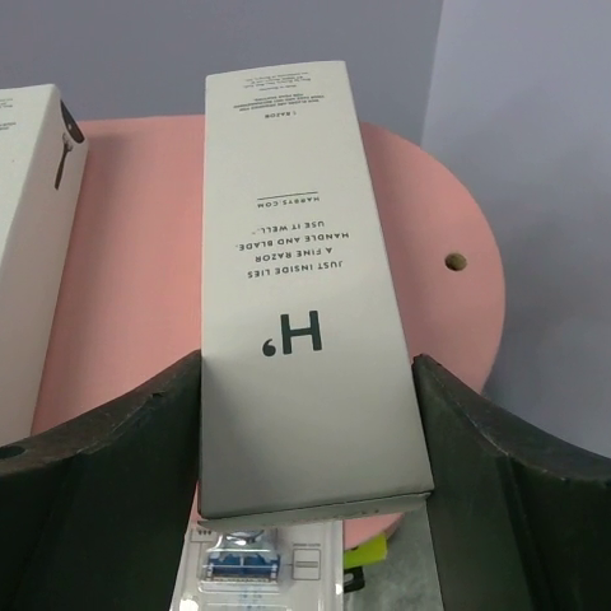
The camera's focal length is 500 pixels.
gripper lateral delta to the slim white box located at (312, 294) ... 0.1 cm right
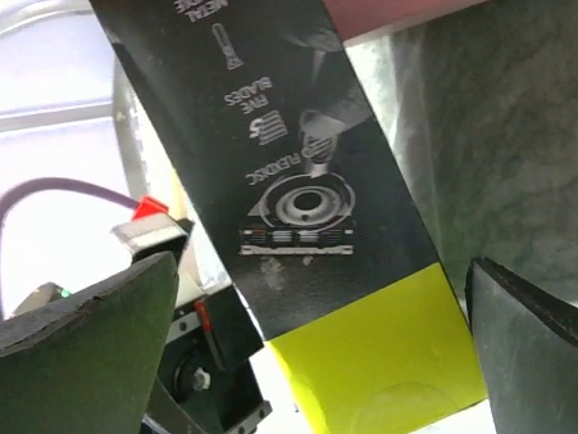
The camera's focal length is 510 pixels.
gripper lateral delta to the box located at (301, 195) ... 0.4 cm left
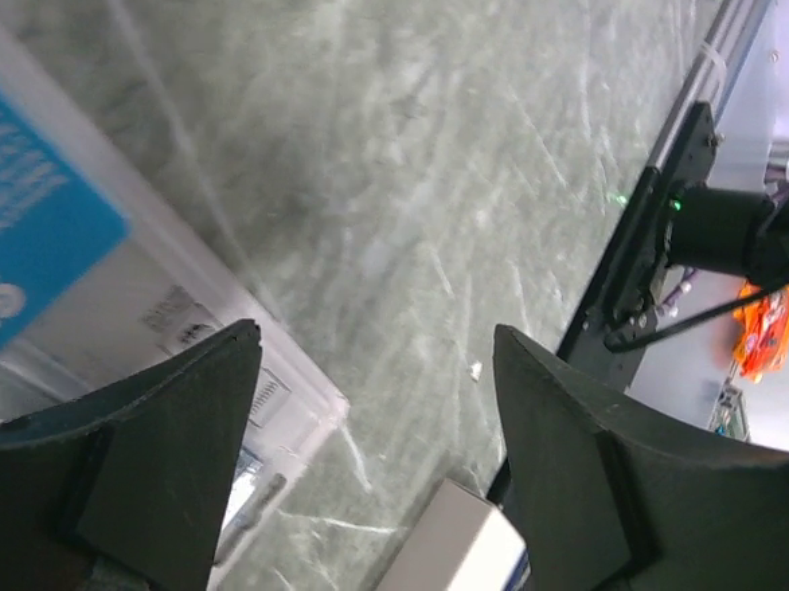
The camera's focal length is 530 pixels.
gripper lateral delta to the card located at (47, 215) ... 6.5 cm left
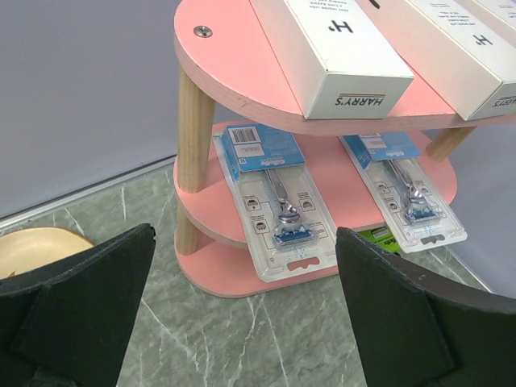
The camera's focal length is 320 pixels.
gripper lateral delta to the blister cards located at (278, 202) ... 2.7 cm right
